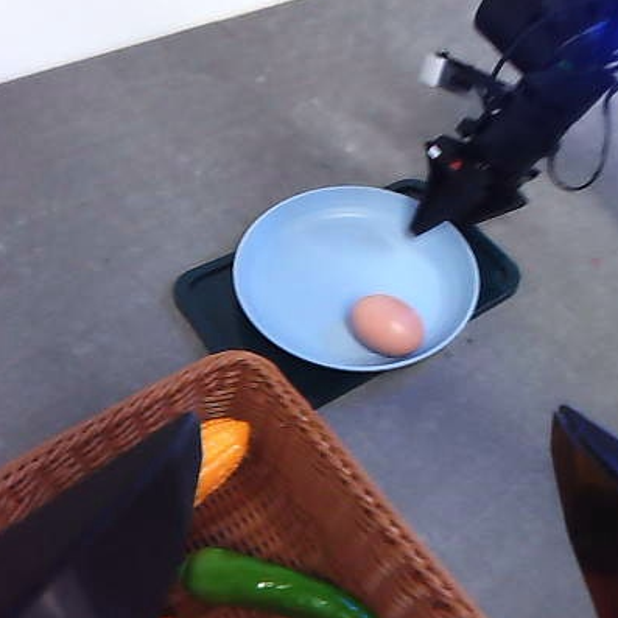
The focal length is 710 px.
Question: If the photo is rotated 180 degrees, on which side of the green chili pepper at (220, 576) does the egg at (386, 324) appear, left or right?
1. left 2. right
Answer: 1

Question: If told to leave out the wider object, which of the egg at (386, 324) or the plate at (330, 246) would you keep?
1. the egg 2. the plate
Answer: 1

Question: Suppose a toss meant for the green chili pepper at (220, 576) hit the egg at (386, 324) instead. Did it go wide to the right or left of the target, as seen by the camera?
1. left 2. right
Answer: 2

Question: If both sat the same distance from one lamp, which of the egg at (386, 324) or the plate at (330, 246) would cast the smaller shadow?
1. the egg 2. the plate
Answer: 1

